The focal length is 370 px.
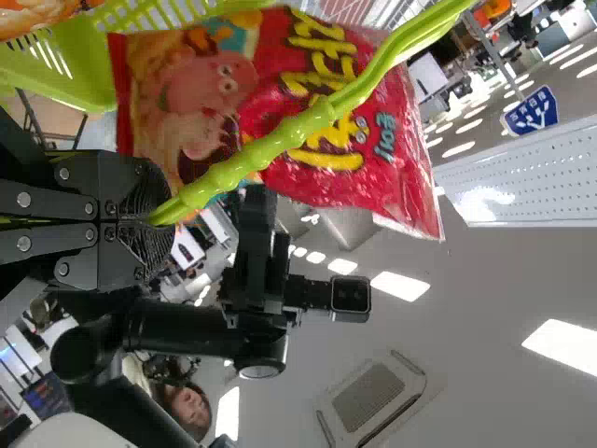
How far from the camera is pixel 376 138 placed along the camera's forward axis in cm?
23.9

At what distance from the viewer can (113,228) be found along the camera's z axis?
14.9 centimetres

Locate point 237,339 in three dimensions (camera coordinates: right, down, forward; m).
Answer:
(-0.066, 0.129, 0.398)

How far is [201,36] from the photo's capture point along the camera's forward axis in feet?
0.86

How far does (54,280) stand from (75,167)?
0.04 meters

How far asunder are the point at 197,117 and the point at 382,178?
4.98 inches

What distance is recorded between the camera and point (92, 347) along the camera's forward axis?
479mm

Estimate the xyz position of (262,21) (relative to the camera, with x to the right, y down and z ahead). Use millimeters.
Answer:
(-25, -141, 259)

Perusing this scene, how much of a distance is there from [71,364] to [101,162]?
46.4 cm

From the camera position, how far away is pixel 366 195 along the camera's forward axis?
23.6 centimetres

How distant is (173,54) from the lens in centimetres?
26.0

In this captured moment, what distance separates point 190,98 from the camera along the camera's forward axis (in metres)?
0.24

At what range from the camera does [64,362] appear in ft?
1.59

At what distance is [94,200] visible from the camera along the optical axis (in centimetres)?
13.9

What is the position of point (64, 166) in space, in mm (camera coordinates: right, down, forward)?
(-84, -19, 131)
